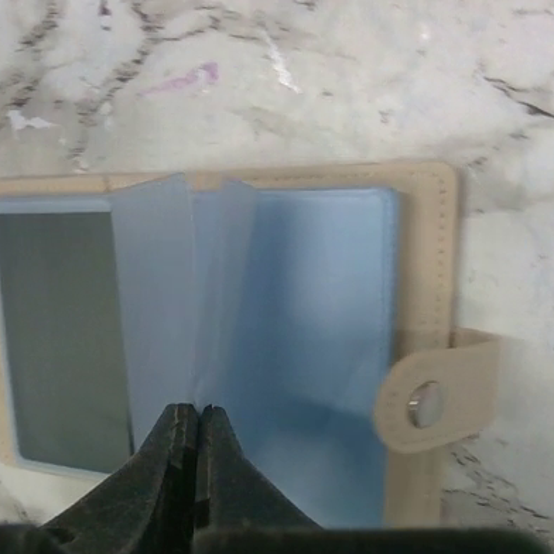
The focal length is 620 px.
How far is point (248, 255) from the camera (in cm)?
16.8
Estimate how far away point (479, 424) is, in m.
0.156
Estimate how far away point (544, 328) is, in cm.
14.9
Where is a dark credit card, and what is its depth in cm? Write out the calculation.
Position in the image: (58, 339)
Edge pixels: (51, 212), (75, 468)
Apparent size = √((75 - 51)² + (468 - 212)²) = 257 px
Actual size ≈ 8.5 cm
Depth = focal length · actual size / apparent size = 620 · 8.5 / 257 = 20.5 cm
